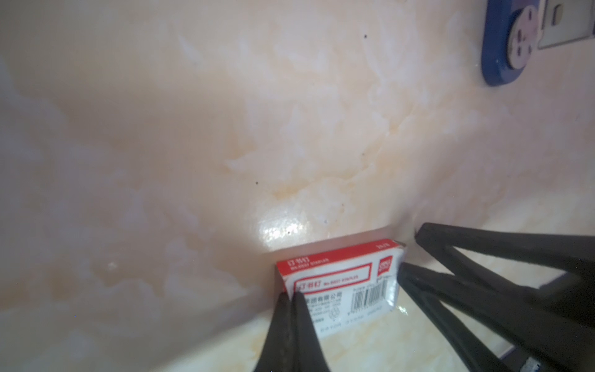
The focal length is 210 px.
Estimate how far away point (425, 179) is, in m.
0.124
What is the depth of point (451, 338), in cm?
10.1
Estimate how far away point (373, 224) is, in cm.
11.5
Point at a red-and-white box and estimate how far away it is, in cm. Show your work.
Position in the image: (345, 279)
Edge pixels: (338, 249), (354, 323)
Span in the image = √((354 − 338)² + (323 − 249)²) = 76 px
Real span ≈ 4.0 cm
Depth = focal length × real span / span in the image = 210 × 4.0 / 76 = 11.1 cm
